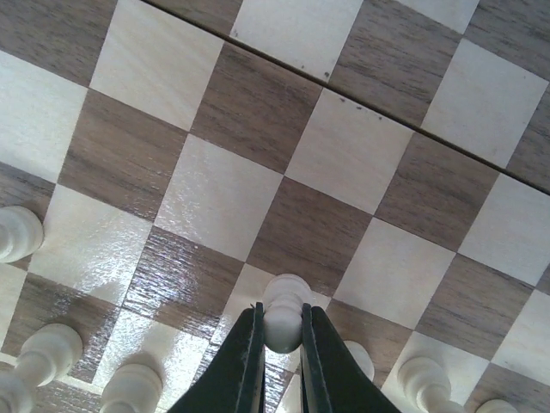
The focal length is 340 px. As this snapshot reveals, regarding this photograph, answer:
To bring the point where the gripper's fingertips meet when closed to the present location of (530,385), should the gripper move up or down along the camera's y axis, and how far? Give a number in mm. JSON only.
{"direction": "down", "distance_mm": 29}

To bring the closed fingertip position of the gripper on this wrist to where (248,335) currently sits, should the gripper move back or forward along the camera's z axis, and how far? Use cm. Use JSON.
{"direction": "back", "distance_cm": 2.3}

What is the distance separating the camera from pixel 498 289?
0.110 metres

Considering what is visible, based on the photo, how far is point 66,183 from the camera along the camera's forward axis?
0.099 m

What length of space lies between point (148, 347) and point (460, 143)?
118 mm

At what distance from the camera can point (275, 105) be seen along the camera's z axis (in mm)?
97

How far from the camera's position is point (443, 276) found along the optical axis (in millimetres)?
109

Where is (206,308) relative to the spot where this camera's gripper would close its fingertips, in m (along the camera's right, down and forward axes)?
(-0.024, -0.001, 0.012)

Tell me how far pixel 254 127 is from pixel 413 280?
0.230 feet

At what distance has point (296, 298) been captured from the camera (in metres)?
0.102

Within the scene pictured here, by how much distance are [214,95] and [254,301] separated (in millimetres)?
64

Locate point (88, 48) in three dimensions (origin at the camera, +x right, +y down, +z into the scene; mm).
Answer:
(-51, -44, 93)

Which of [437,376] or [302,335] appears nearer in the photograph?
[302,335]

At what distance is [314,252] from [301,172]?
25 millimetres

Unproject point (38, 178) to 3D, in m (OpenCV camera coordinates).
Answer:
(-0.069, -0.009, 0.098)

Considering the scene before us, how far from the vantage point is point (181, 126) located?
97mm

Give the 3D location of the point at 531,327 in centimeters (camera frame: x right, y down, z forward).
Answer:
(8.8, 4.1, 11.3)

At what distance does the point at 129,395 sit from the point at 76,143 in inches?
3.01

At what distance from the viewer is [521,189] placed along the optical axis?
10.4 centimetres

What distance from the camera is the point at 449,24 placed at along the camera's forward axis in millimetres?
95

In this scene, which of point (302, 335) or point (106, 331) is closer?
point (302, 335)

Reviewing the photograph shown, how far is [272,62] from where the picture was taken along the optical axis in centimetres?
9.6

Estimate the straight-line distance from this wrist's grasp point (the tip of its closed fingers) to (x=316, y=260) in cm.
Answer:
2.3

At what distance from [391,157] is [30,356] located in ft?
0.395
